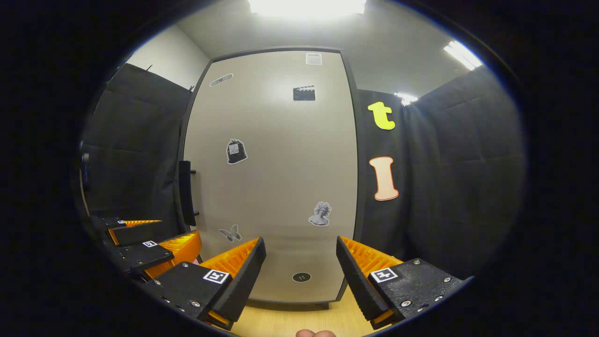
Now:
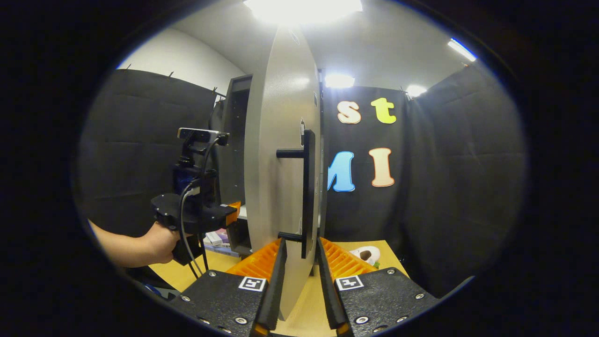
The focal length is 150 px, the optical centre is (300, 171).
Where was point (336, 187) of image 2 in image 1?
hidden
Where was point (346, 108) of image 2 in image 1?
hidden
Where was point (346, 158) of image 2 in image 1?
hidden
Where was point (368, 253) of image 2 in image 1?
hidden
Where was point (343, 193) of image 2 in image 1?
hidden
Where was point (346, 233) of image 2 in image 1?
hidden
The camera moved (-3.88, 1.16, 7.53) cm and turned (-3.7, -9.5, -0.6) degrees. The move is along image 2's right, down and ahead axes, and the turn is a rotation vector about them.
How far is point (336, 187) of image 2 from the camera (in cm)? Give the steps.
In image 1: hidden, so can't triangulate
Depth by eye: about 97.2 cm
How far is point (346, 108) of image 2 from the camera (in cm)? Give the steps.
In image 1: hidden, so can't triangulate
Depth by eye: about 100.2 cm
